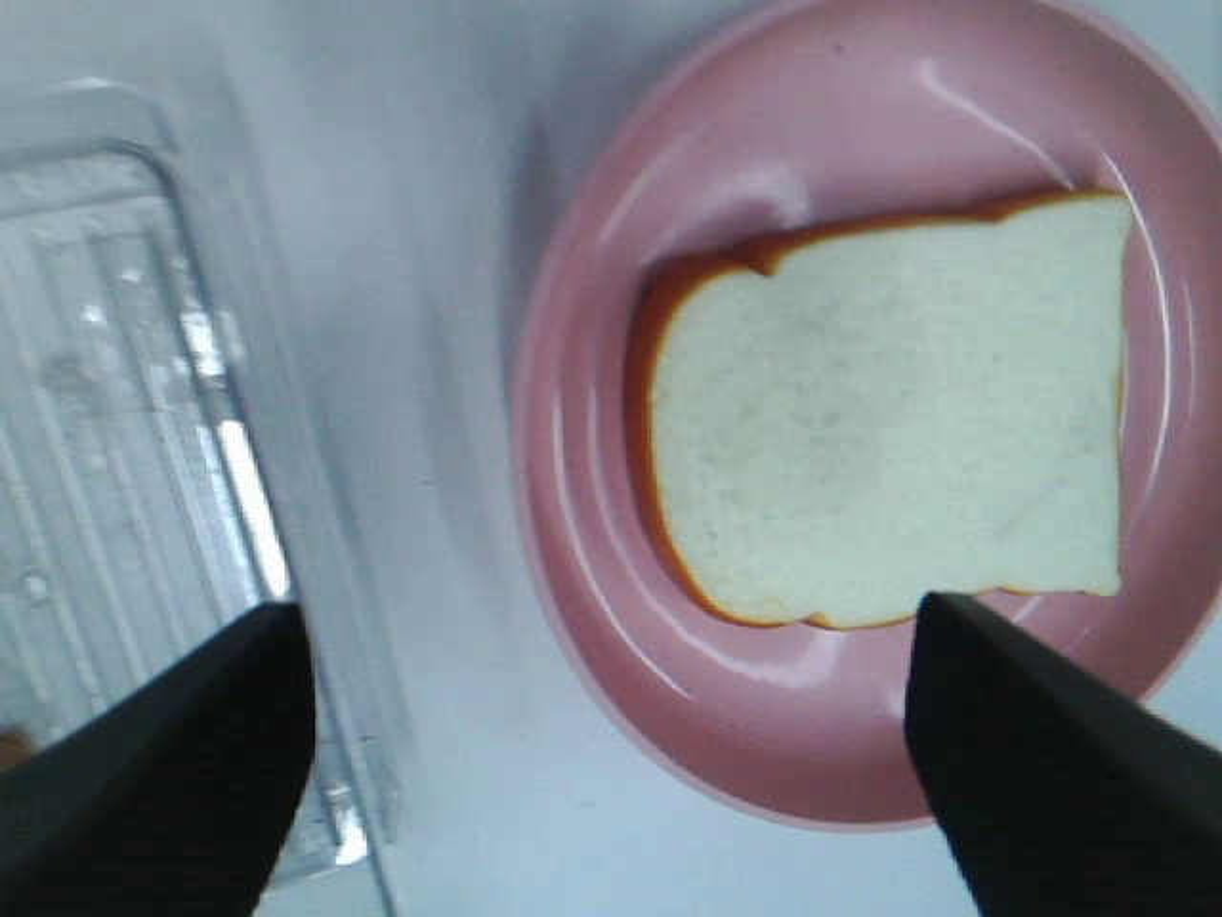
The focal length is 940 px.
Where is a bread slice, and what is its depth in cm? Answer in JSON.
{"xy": [875, 405], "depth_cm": 23.3}
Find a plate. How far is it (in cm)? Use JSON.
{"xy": [833, 109], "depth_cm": 23.3}
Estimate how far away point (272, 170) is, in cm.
21.5
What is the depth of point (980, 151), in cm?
24.7
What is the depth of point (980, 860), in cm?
10.3
